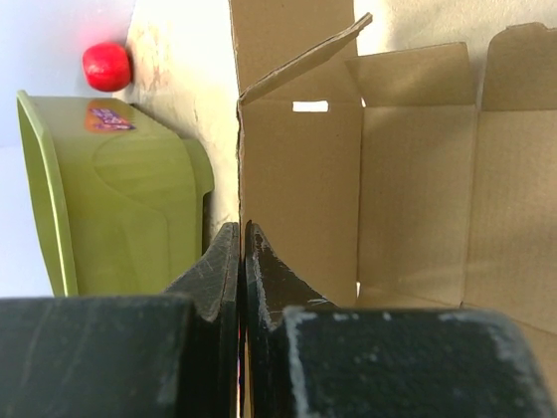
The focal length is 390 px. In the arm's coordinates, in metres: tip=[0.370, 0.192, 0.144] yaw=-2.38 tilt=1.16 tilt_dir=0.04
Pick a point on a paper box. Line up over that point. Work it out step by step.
Paper box: pixel (398, 189)
Going straight down, the gripper lands at: (431, 195)
Error right in the picture ≈ -0.017 m
Error up in the picture ≈ 0.000 m
Picture right, in the arm's axes = (cos(yaw), sin(yaw)) = (cos(-2.38), sin(-2.38)) = (-0.724, -0.690)
Picture up, in the arm's axes = (-sin(yaw), cos(yaw)) = (0.690, -0.724)
Move = error right · picture right + error up · picture up = -0.017 · (-0.724, -0.690) + 0.000 · (0.690, -0.724) = (0.012, 0.012) m
Target = tip + move = (0.370, 0.192) + (0.012, 0.012) = (0.382, 0.204) m
Length of the move = √(0.012² + 0.012²) = 0.017 m
Lined up to begin with (within 0.02 m)? 0.017 < 0.02, so yes
